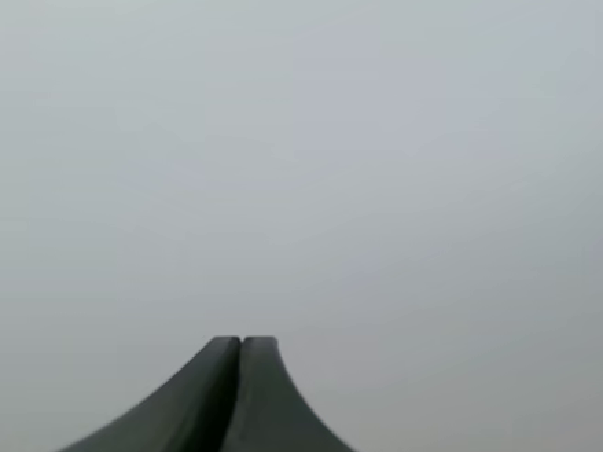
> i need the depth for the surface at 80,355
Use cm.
Roughly 44.7 centimetres from the viewpoint.
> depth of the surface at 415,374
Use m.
It's 0.422 metres away.
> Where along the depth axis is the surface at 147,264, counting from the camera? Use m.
It's 0.454 metres away.
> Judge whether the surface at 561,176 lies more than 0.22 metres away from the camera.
yes
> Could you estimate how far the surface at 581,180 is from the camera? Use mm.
Estimated at 427 millimetres.
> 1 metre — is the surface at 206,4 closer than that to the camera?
yes
